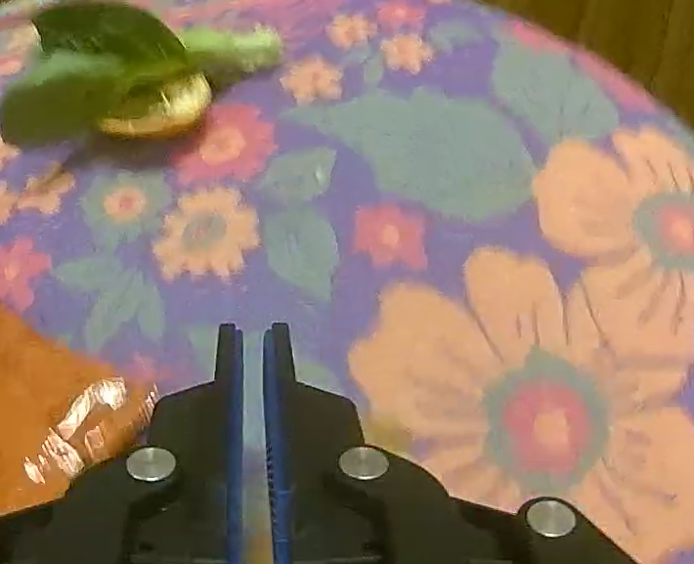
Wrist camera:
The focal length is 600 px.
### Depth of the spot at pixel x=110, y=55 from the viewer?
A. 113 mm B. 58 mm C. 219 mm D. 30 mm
C

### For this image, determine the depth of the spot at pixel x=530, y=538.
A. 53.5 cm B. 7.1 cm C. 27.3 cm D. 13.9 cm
B

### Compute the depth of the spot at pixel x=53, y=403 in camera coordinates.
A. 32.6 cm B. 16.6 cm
B

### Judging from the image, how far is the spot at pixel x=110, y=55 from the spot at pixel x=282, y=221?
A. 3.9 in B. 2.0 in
A

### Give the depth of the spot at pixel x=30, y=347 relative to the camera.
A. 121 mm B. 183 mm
B

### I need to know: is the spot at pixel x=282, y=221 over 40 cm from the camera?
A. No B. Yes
A

